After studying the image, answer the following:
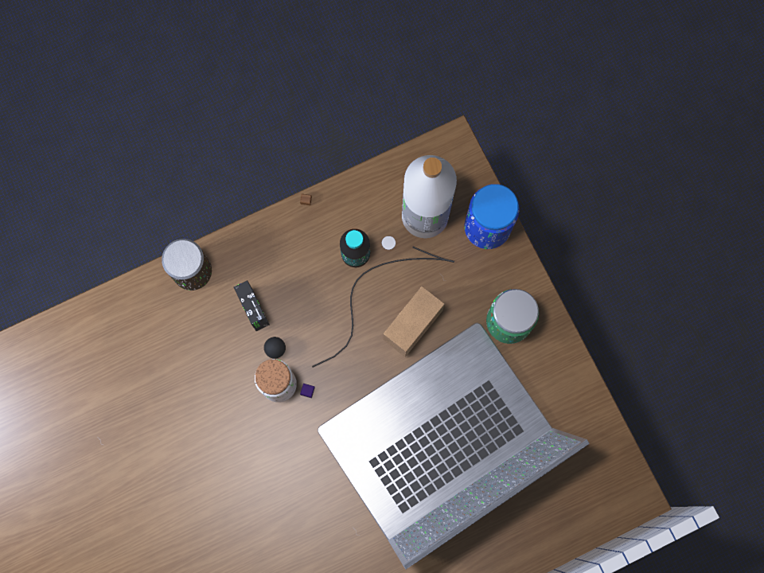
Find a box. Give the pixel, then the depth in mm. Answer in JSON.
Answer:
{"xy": [251, 305], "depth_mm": 2026}

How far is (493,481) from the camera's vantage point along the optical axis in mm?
1944

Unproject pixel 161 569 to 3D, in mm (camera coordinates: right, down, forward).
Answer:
(-389, 501, 2016)

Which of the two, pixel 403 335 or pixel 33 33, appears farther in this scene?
pixel 33 33

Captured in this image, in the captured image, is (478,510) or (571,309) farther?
(571,309)

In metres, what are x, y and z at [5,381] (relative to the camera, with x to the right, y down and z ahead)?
(-0.688, 0.174, 2.081)

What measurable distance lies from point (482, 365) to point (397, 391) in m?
0.162

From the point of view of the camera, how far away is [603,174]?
2929 millimetres

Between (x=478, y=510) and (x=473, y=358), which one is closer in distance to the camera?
(x=478, y=510)

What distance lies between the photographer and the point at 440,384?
2.068m

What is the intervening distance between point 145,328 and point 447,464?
23.91 inches

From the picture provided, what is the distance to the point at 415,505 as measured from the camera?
2026 millimetres

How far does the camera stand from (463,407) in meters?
2.059

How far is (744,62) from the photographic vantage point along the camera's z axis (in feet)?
9.807

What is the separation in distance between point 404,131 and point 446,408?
1.088 meters

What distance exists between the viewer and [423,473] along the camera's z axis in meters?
2.037

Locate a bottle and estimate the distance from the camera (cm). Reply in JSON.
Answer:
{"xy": [355, 247], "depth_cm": 201.8}

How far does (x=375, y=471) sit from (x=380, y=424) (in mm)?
84

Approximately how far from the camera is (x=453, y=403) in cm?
206.2
